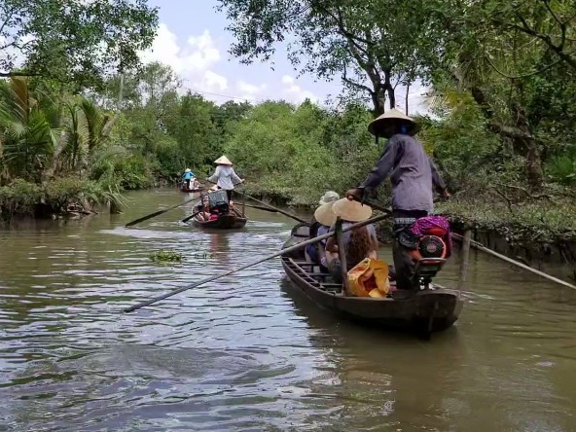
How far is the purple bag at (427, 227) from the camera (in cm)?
655.5
